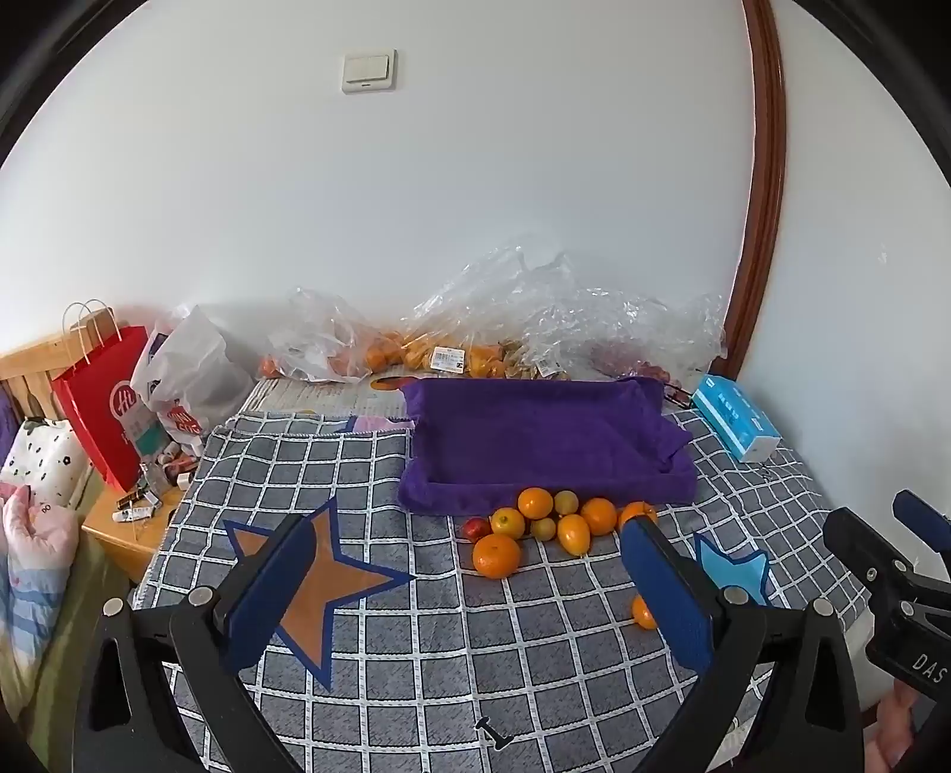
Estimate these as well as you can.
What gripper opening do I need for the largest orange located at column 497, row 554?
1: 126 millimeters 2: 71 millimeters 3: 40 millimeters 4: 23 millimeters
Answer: 3: 40 millimeters
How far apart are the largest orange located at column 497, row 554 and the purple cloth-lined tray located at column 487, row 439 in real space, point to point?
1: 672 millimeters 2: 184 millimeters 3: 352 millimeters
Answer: 2: 184 millimeters
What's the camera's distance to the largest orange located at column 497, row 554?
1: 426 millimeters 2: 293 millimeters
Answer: 2: 293 millimeters
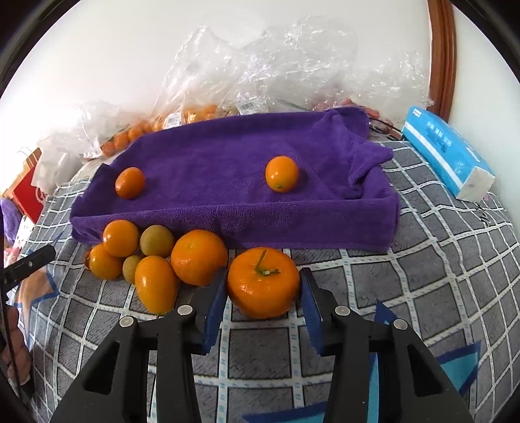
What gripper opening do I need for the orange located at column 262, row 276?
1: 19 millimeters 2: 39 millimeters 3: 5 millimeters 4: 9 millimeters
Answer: 2: 39 millimeters
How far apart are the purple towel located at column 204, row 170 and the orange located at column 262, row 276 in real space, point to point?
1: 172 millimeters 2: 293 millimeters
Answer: 1: 172 millimeters
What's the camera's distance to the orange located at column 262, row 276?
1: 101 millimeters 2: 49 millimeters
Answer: 1: 101 millimeters
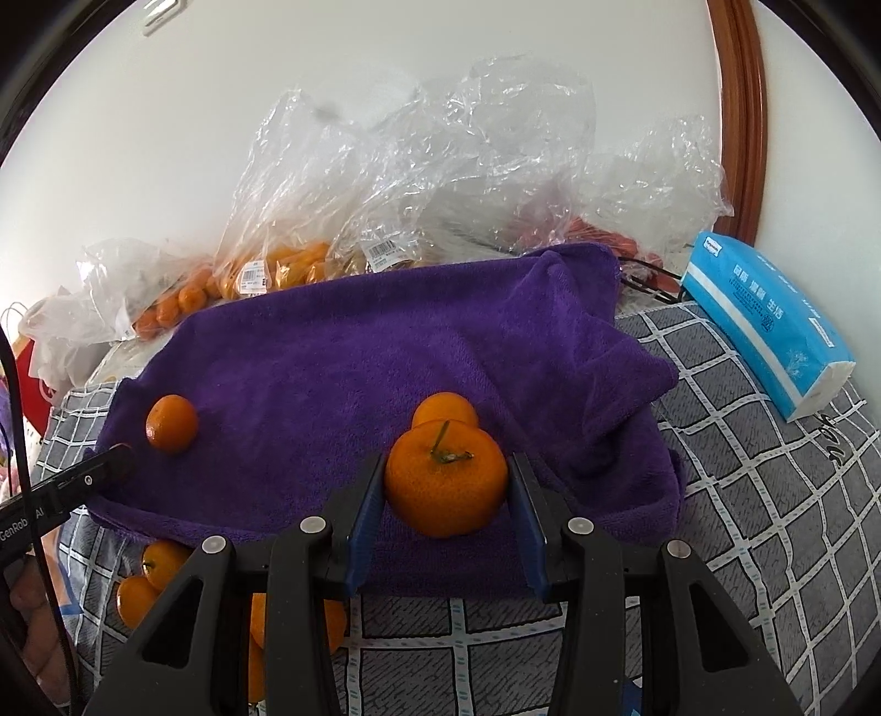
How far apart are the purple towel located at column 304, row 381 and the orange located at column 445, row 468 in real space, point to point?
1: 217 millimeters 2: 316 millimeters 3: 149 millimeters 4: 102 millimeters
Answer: 3: 149 millimeters
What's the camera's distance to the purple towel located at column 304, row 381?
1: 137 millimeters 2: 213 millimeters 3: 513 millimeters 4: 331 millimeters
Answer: 2: 213 millimeters
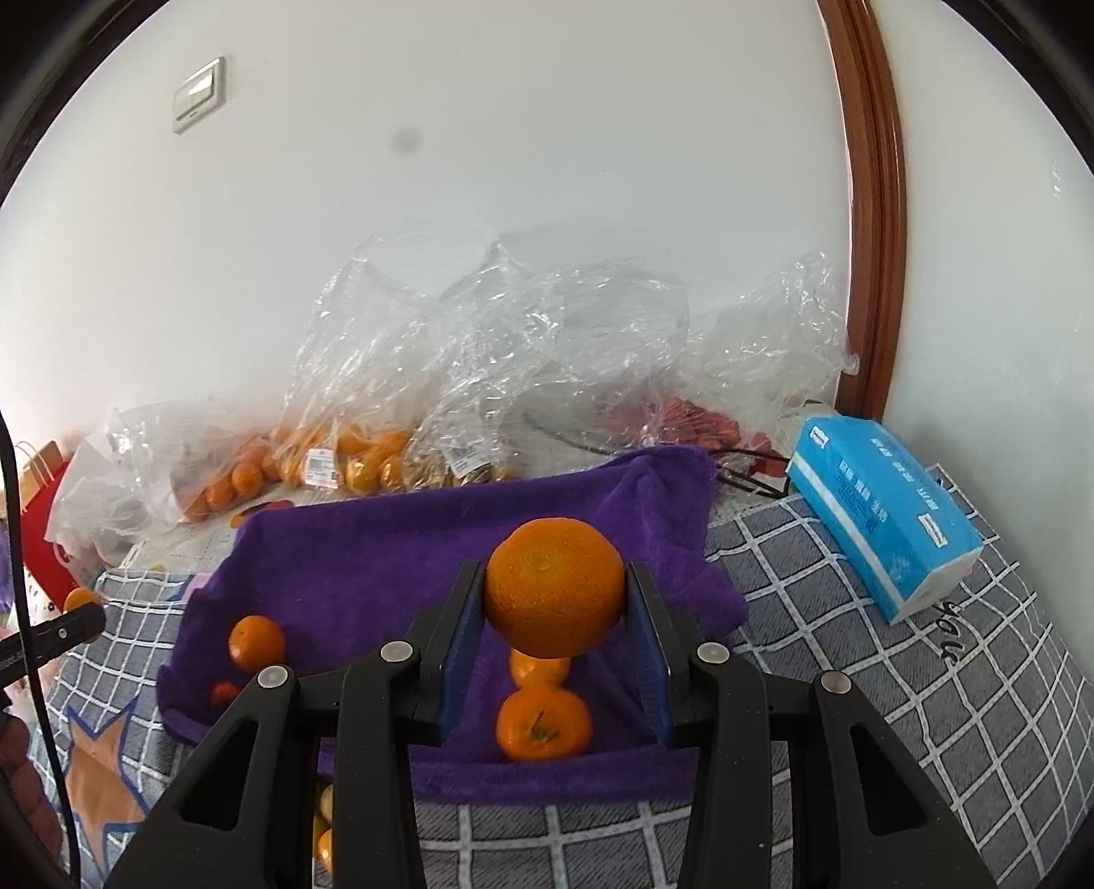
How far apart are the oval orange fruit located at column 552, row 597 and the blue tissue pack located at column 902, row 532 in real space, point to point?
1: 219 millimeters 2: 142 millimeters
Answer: 1: 219 millimeters
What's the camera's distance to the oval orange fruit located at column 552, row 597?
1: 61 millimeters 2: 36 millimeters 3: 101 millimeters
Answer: 3: 101 millimeters
